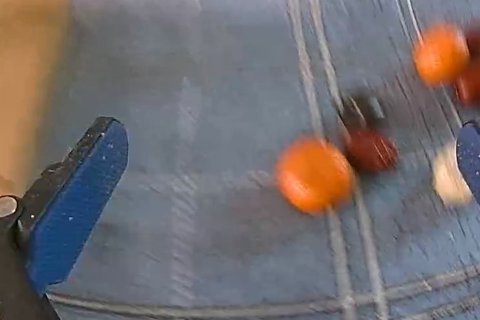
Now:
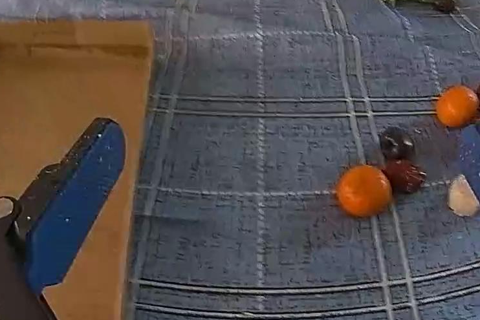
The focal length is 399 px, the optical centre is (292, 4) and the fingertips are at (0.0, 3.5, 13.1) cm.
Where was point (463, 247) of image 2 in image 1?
[453, 249]
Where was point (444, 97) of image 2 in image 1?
[425, 44]
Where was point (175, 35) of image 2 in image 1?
out of view
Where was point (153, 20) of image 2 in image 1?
out of view
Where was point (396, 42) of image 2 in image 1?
out of view
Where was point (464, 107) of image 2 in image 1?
[450, 56]
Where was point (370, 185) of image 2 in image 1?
[324, 171]
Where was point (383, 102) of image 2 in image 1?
[347, 55]
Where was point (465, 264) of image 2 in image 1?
[457, 271]
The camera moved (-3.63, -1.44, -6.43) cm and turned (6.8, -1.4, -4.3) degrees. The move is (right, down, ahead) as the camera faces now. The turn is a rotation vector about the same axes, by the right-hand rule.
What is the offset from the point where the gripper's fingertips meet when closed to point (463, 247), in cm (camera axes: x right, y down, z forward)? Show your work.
Same point in image 1: (453, 249)
Lens distortion: too large to triangulate
Depth ≈ 20.2 cm
Right of the camera ≈ 10.9 cm
Down from the camera ≈ 15.4 cm
Offset = (right, down, depth) - fingertips = (10.9, 15.4, 20.2) - (0.0, 3.5, 13.1) = (10.9, 11.9, 7.1) cm
Between the fingers? no
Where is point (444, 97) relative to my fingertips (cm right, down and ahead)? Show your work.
Same point in image 1: (425, 44)
Lens distortion: too large to triangulate
Depth ≈ 29.3 cm
Right of the camera ≈ 12.0 cm
Down from the camera ≈ 7.3 cm
Offset = (right, down, depth) - fingertips = (12.0, 7.3, 29.3) - (0.0, 3.5, 13.1) = (12.0, 3.8, 16.2) cm
Between the fingers? no
